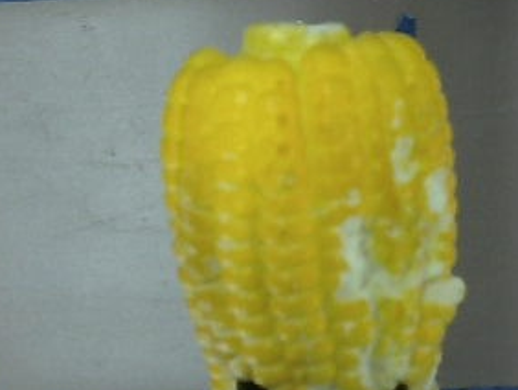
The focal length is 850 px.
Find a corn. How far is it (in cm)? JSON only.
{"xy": [307, 142], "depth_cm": 13.2}
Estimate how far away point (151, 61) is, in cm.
42.6
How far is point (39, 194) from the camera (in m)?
0.45
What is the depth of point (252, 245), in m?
0.14
